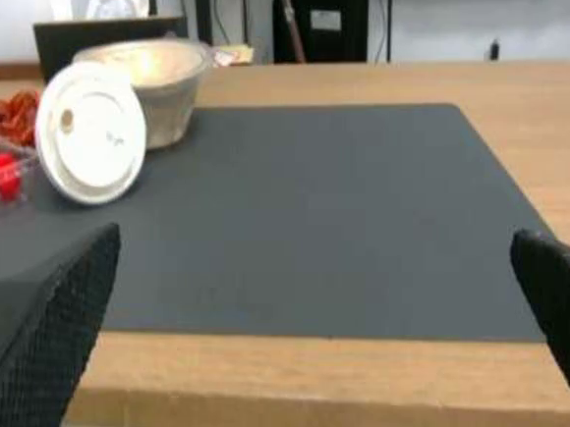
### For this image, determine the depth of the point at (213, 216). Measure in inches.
around 15.3 inches

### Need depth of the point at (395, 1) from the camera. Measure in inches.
around 107.7 inches

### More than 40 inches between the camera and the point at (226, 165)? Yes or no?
no

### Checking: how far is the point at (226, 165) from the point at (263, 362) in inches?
around 9.7 inches

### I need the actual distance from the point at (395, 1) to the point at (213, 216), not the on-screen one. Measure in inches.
around 102.6 inches

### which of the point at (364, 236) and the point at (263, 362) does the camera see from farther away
the point at (364, 236)

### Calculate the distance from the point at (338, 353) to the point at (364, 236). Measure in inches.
around 4.4 inches

